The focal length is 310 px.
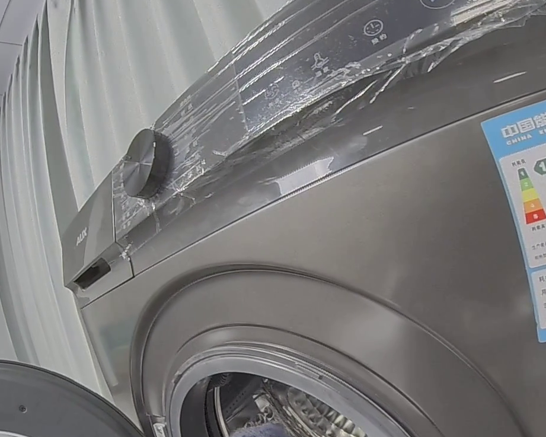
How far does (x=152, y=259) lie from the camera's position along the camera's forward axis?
0.908 ft

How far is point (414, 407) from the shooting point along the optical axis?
0.159m

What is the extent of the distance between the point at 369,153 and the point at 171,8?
1200mm

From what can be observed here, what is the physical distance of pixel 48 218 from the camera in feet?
4.430

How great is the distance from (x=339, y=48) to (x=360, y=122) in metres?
0.044

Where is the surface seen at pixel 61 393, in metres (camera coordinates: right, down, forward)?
(-0.263, 0.202, 0.287)

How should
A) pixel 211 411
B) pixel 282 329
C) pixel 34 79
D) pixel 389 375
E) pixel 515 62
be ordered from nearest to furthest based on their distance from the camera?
pixel 515 62 → pixel 389 375 → pixel 282 329 → pixel 211 411 → pixel 34 79

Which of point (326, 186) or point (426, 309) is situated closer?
point (426, 309)

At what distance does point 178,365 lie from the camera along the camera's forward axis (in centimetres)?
28.9

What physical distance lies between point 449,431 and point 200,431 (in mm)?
312

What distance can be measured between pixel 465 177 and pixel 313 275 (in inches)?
4.04

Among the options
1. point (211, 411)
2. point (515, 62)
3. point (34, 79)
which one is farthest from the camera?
point (34, 79)

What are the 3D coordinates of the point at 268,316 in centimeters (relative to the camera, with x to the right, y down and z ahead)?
(-0.3, 7.2, 21.9)

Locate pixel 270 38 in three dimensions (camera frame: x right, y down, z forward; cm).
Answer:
(-0.1, -12.2, 19.7)

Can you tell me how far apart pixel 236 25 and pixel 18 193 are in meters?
1.645

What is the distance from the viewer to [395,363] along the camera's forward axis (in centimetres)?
16.4

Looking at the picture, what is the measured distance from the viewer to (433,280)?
146 mm

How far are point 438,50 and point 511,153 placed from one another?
0.059 m

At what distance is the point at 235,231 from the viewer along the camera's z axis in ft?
0.710

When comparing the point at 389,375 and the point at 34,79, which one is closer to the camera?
the point at 389,375

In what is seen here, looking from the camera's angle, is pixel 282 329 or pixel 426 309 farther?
pixel 282 329

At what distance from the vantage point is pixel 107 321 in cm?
35.7

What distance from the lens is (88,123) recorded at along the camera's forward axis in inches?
46.44
